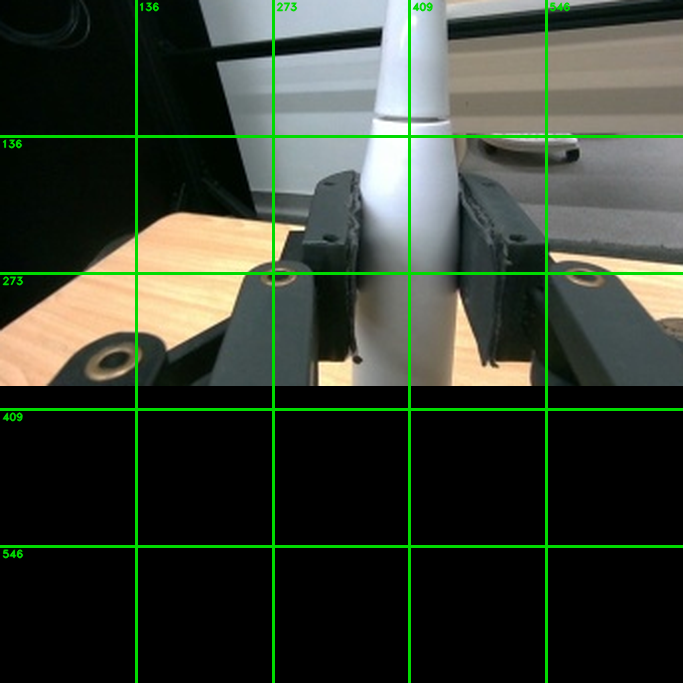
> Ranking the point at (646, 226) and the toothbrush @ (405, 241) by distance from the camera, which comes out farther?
the point at (646, 226)
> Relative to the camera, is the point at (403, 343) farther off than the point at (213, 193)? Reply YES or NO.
NO
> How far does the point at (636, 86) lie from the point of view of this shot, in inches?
40.6 inches
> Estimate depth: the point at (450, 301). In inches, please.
4.1 inches
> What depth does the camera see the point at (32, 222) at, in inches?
47.6 inches
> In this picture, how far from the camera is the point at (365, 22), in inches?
50.5 inches
